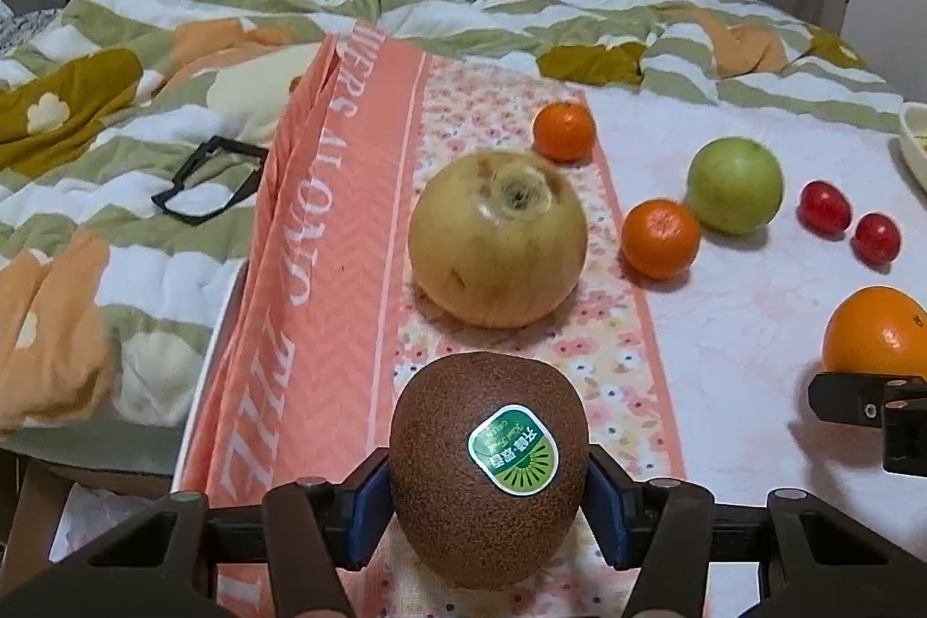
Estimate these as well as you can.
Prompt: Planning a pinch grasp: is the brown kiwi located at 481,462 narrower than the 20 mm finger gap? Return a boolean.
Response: false

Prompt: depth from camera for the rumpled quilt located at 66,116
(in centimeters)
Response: 62.1 cm

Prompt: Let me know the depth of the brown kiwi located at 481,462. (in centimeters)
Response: 12.3 cm

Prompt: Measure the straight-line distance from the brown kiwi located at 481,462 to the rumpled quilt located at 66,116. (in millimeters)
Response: 856 mm

